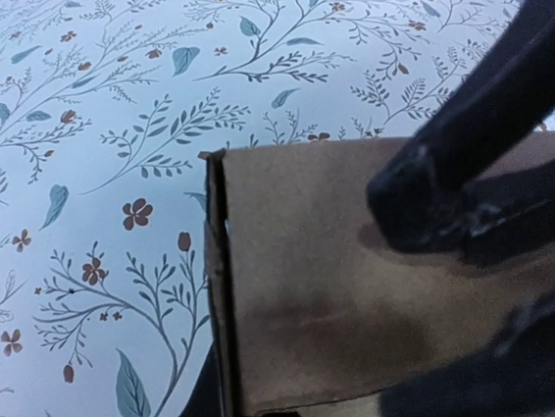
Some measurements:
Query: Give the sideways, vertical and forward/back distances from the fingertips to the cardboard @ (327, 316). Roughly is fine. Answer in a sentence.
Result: I can touch the cardboard with my fingertips by moving 13 millimeters to the right, 48 millimeters up and 28 millimeters back.
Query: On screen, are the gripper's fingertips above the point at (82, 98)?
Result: No.
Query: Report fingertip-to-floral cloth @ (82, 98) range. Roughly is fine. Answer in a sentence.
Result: Measured at the fingertips, my distance to the floral cloth is 190 millimeters.
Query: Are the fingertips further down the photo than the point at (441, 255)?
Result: Yes.
